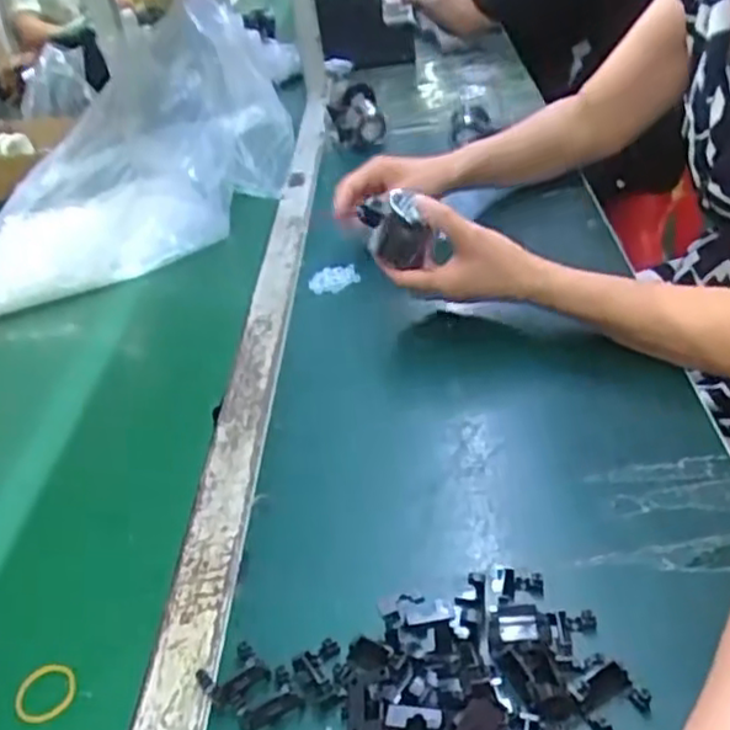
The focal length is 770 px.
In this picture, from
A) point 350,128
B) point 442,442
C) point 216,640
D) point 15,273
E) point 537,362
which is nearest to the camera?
point 216,640

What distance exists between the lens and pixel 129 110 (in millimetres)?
1247

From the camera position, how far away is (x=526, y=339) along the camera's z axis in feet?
2.310

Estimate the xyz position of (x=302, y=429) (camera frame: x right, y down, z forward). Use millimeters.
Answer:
(-50, 51, 614)

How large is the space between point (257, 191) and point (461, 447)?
22.57 inches

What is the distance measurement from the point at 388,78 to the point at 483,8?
247mm

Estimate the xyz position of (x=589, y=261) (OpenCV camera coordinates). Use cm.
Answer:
(30.2, -13.9, 103.0)

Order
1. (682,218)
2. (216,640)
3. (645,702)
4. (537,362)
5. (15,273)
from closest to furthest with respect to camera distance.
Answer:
(645,702) → (216,640) → (537,362) → (15,273) → (682,218)

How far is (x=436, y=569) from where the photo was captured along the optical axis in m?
0.490

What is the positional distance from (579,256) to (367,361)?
439 millimetres

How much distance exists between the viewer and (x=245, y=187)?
3.398 feet

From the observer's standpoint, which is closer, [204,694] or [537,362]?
[204,694]

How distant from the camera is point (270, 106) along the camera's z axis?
2.966 ft

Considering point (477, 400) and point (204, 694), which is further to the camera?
point (477, 400)

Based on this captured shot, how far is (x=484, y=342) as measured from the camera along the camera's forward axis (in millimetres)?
712

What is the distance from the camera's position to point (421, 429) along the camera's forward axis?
609 mm

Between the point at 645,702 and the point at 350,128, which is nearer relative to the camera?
the point at 645,702

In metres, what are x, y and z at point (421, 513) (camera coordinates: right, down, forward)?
(0.040, 0.105, 0.536)

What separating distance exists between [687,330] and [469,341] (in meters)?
0.198

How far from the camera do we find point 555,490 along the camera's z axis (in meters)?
0.538

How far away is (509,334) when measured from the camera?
0.713m

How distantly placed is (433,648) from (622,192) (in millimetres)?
1263
